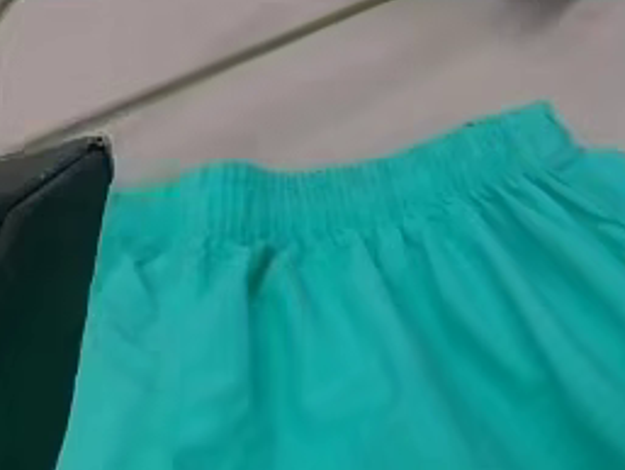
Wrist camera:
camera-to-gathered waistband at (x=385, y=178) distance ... 32cm
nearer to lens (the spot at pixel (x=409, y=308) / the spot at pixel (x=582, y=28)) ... the spot at pixel (x=409, y=308)
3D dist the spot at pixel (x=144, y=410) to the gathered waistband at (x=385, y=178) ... 11cm
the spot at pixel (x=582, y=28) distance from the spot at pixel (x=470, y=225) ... 14cm
